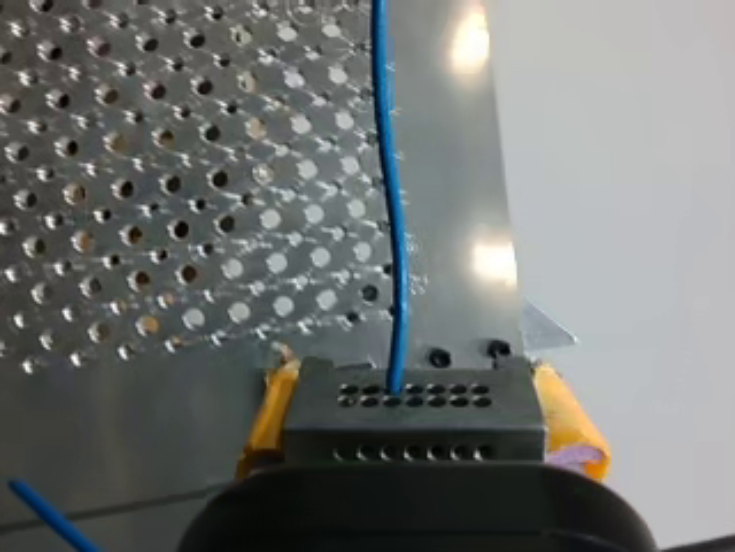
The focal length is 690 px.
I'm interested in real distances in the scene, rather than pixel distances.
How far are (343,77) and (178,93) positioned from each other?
73mm

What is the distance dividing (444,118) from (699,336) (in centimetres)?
17.8

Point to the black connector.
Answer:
[412,415]

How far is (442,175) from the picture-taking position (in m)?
0.324

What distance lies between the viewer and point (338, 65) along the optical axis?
316 mm

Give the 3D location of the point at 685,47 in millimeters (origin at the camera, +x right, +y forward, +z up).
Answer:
(157, 338, 113)

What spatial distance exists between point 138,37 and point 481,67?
152 mm

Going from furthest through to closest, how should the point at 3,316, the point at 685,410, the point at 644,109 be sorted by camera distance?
1. the point at 685,410
2. the point at 644,109
3. the point at 3,316

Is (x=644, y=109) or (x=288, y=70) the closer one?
(x=288, y=70)

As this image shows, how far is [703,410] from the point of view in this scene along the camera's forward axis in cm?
36.3

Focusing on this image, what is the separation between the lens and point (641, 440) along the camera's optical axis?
36.0 centimetres

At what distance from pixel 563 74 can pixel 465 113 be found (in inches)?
2.16

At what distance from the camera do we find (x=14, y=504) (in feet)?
1.016

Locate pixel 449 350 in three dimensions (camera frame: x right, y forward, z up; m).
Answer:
(0.039, 0.328, -0.036)

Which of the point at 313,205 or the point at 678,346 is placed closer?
the point at 313,205

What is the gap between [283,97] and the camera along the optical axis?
1.031ft

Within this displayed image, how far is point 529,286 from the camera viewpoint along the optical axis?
0.355 metres

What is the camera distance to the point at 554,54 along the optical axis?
332mm
